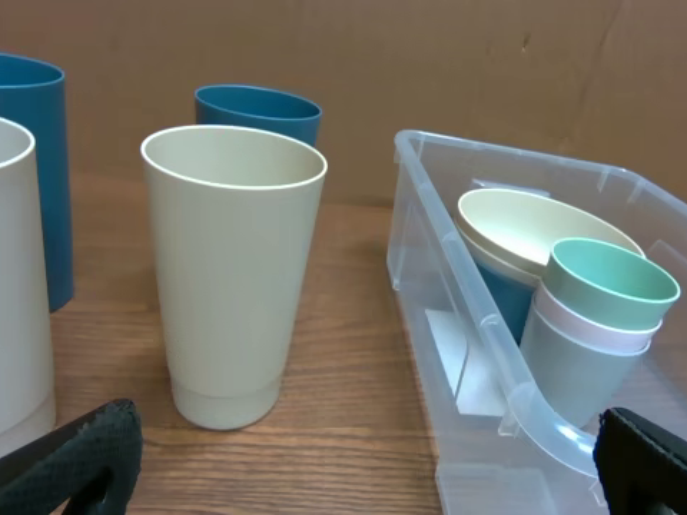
Can you tell how far pixel <317, 186> is from the camera?
22.7cm
How do pixel <45, 295> and pixel <664, 329> compare, which is closer to the camera?
Pixel <45, 295>
Tell me whether pixel <455, 432> is closer to the camera than pixel <199, 190>.
No
